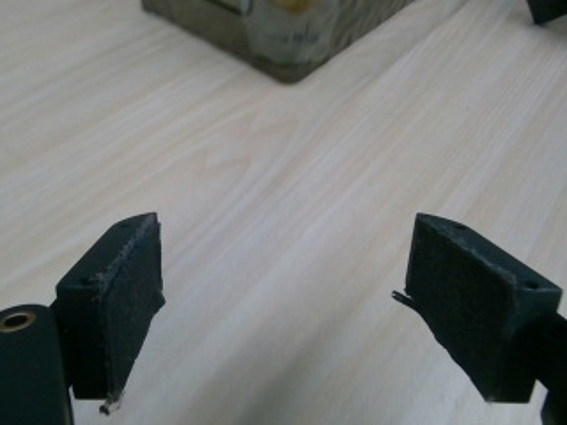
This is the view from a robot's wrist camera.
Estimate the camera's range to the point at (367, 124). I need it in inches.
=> 8.8
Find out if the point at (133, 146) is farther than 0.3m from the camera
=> no
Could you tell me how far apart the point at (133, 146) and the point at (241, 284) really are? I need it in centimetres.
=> 9.8
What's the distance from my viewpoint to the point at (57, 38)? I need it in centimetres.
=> 25.1
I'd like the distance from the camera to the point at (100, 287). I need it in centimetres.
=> 6.3
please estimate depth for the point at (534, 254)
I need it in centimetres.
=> 18.0
